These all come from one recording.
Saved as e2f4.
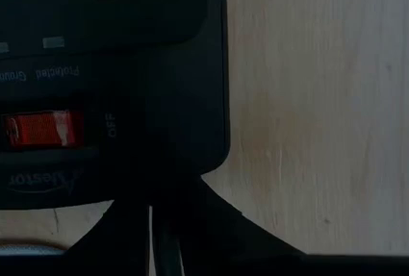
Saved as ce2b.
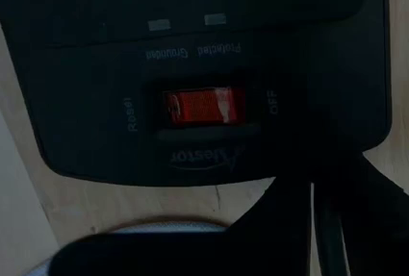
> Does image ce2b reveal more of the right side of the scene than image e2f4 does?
No
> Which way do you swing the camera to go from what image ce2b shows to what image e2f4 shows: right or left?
Right
